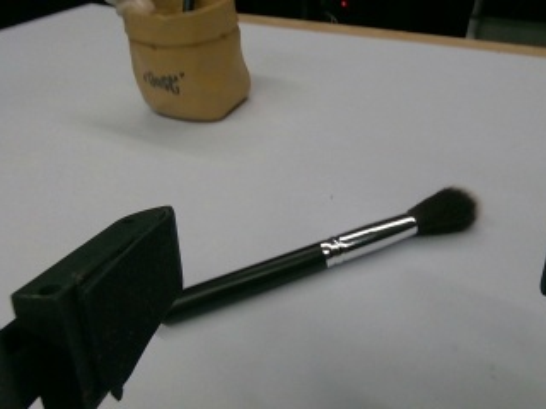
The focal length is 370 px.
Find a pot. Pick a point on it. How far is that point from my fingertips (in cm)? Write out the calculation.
Where the fingertips would meet: at (356, 225), depth ≈ 11.2 cm
Pot: at (190, 57), depth ≈ 24.6 cm
Ahead = object depth - fingertip depth = 24.6 - 11.2 = 13.4 cm
Right of the fingertips ≈ -10.0 cm
Down from the fingertips ≈ -10.5 cm
Distance = √(ahead² + right² + down²) = √(13.4² + (-10.0)² + (-10.5)²) = 19.7 cm
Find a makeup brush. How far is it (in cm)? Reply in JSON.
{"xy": [325, 251], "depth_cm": 16.4}
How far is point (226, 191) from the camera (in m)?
0.22
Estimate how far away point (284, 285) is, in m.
0.17
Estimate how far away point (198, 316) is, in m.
0.15
